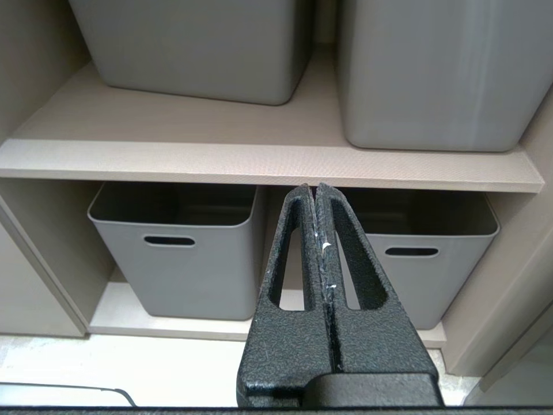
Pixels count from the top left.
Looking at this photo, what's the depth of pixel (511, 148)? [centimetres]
48.9 centimetres
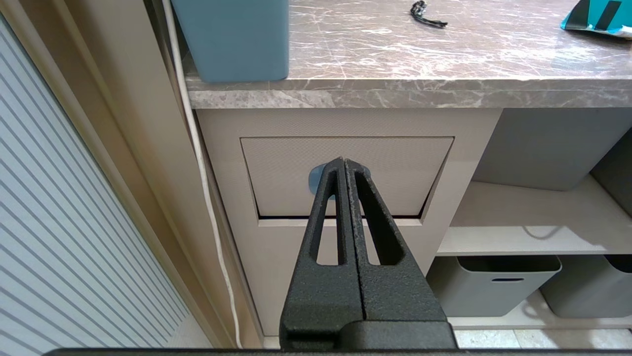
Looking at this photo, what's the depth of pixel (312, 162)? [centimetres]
48.6 centimetres
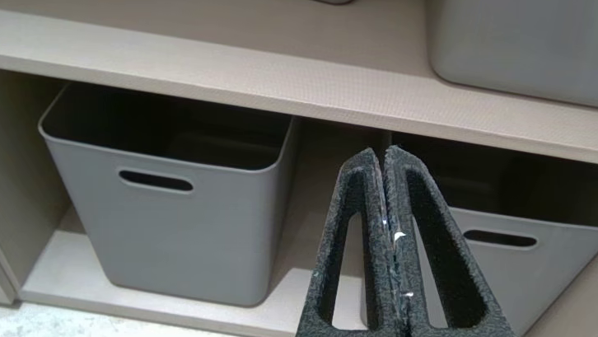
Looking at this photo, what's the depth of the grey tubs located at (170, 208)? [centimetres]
60.9 centimetres
